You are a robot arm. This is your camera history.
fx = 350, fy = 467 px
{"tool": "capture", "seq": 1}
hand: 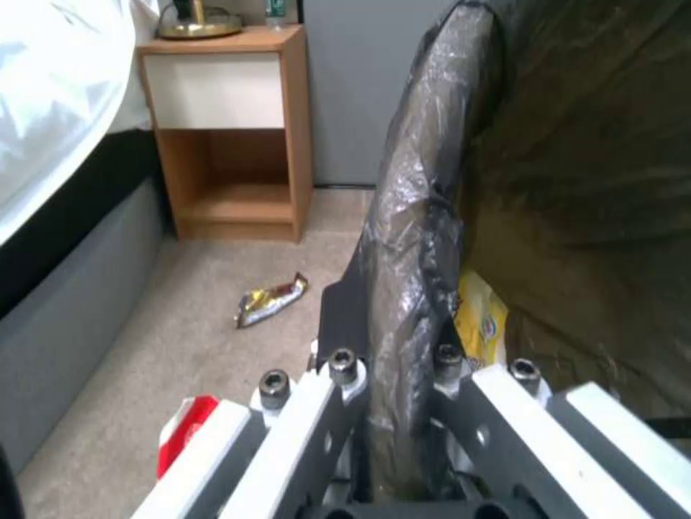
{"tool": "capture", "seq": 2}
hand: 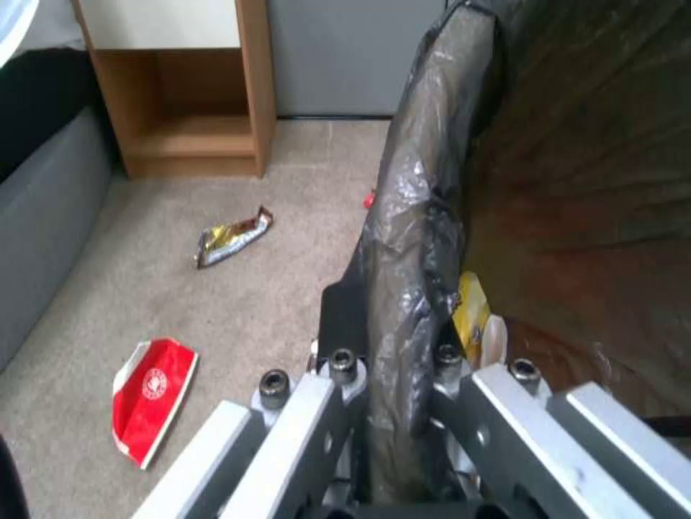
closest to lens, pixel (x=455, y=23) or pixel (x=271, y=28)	pixel (x=455, y=23)
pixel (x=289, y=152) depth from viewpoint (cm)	111
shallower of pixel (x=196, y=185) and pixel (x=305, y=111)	pixel (x=196, y=185)
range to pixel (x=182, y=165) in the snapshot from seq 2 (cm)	100
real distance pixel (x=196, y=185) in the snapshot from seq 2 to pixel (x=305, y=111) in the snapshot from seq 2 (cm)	45
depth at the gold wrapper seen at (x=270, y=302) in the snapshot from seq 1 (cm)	85
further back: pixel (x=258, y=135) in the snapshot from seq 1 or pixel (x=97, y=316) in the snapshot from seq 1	pixel (x=258, y=135) in the snapshot from seq 1
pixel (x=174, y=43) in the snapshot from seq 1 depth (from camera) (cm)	88
